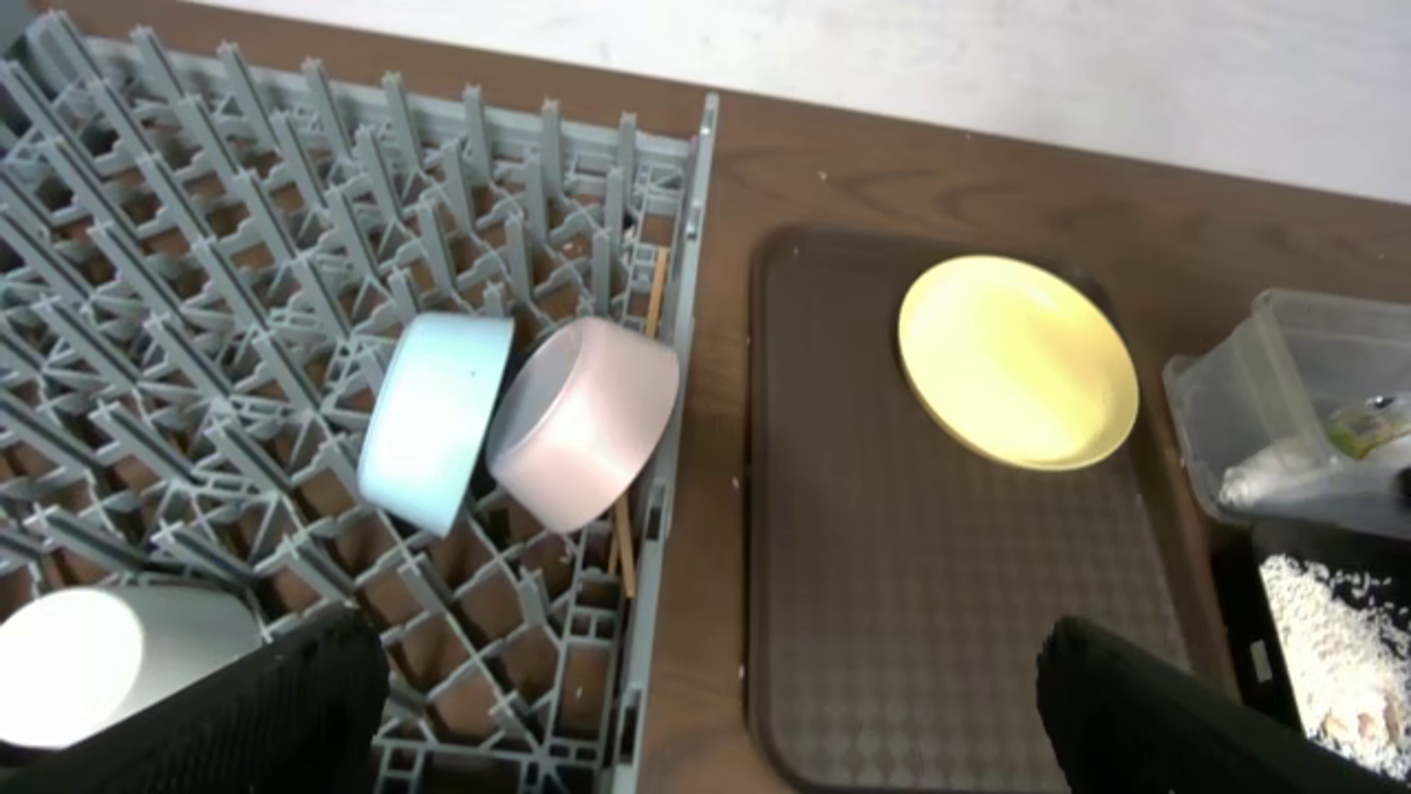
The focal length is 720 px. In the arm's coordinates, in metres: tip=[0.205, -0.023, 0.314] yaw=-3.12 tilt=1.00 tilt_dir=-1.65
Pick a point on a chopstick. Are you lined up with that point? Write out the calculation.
Chopstick: at (629, 585)
Spot straight below the gripper: (616, 766)
Error right in the picture ~ 0.001 m
Error up in the picture ~ 0.075 m
Picture right, in the arm's axes = (cos(yaw), sin(yaw)) = (cos(-3.12), sin(-3.12)) = (-1.000, -0.022)
Picture up, in the arm's axes = (-sin(yaw), cos(yaw)) = (0.022, -1.000)
Move = error right * picture right + error up * picture up = 0.001 * (-1.000, -0.022) + 0.075 * (0.022, -1.000) = (0.001, -0.075) m
Target = tip + move = (0.205, -0.023) + (0.001, -0.075) = (0.206, -0.098) m
Length of the move = sqrt(0.001**2 + (-0.075)**2) = 0.075 m
Lined up (within 0.02 m)? 0.075 >= 0.02, so no
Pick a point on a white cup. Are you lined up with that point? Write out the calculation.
White cup: at (589, 398)
Spot straight below the gripper: (616, 766)
Error right in the picture ~ -0.025 m
Error up in the picture ~ 0.153 m
Picture right, in the arm's axes = (cos(yaw), sin(yaw)) = (cos(-3.12), sin(-3.12)) = (-1.000, -0.022)
Picture up, in the arm's axes = (-sin(yaw), cos(yaw)) = (0.022, -1.000)
Move = error right * picture right + error up * picture up = -0.025 * (-1.000, -0.022) + 0.153 * (0.022, -1.000) = (0.028, -0.152) m
Target = tip + move = (0.205, -0.023) + (0.028, -0.152) = (0.233, -0.175) m
Length of the move = sqrt(0.028**2 + (-0.152)**2) = 0.155 m
Lined up (within 0.02 m)? 0.155 >= 0.02, so no
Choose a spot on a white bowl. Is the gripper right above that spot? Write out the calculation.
White bowl: at (437, 393)
Spot straight below the gripper: (616, 766)
Error right in the picture ~ -0.092 m
Error up in the picture ~ 0.145 m
Picture right, in the arm's axes = (cos(yaw), sin(yaw)) = (cos(-3.12), sin(-3.12)) = (-1.000, -0.022)
Picture up, in the arm's axes = (-sin(yaw), cos(yaw)) = (0.022, -1.000)
Move = error right * picture right + error up * picture up = -0.092 * (-1.000, -0.022) + 0.145 * (0.022, -1.000) = (0.095, -0.143) m
Target = tip + move = (0.205, -0.023) + (0.095, -0.143) = (0.300, -0.166) m
Length of the move = sqrt(0.095**2 + (-0.143)**2) = 0.172 m
Lined up (within 0.02 m)? 0.172 >= 0.02, so no
